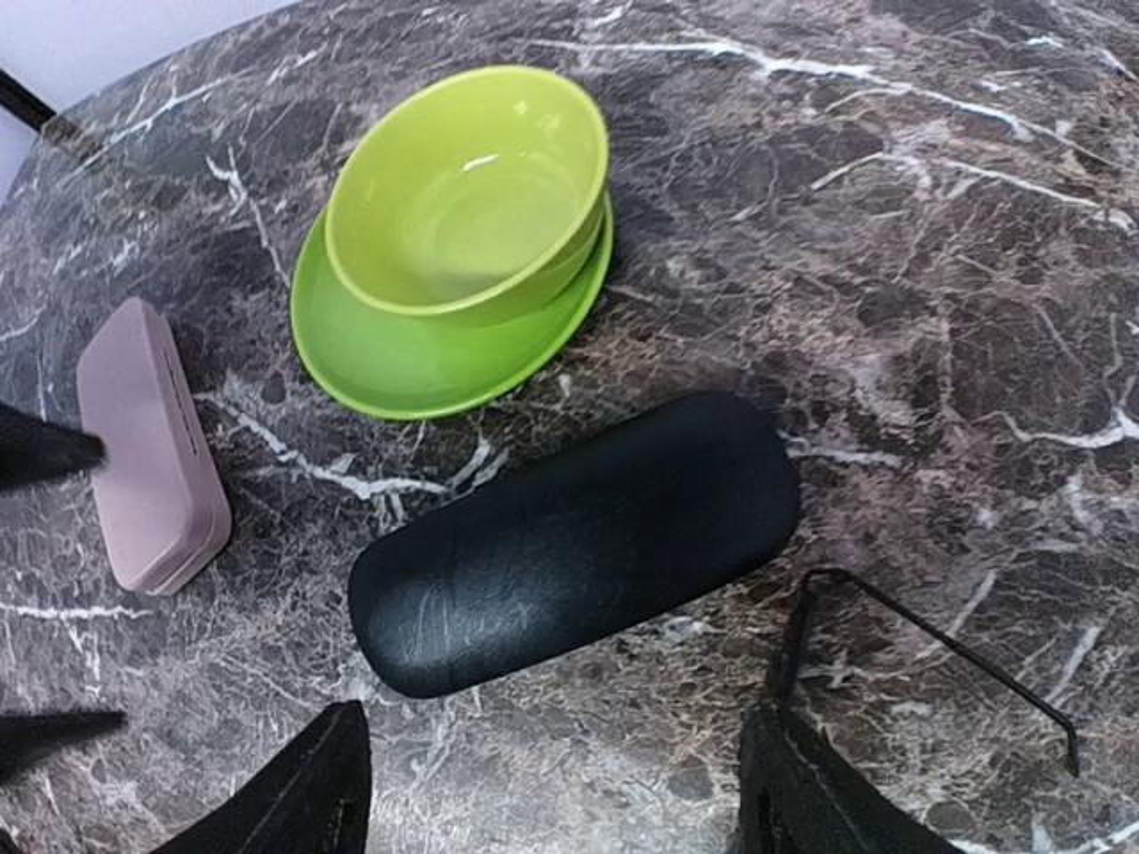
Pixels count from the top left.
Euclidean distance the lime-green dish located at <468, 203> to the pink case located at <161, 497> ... 19 centimeters.
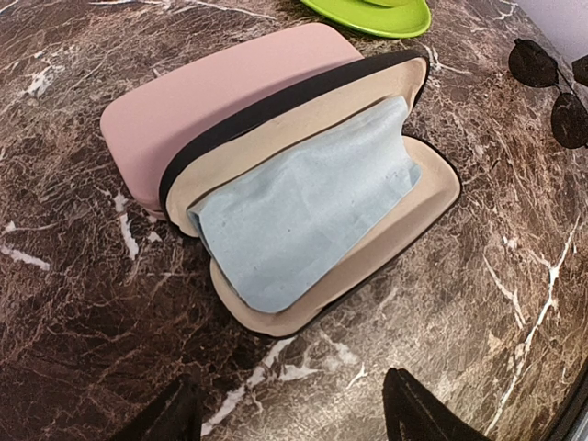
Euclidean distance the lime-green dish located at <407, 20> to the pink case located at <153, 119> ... 25 centimeters.
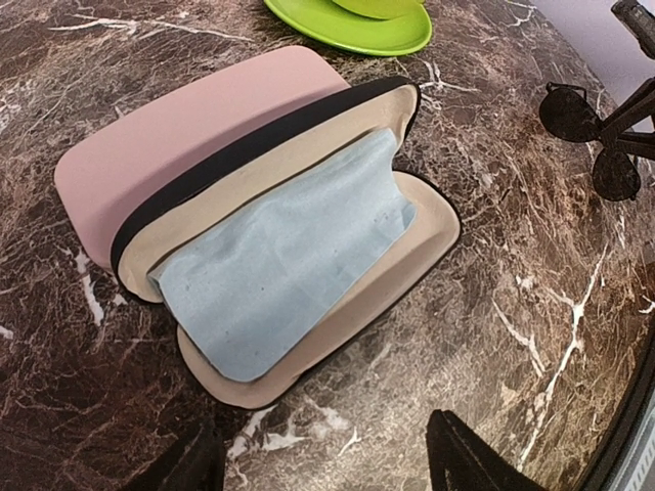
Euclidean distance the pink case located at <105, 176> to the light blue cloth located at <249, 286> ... 8 centimeters.
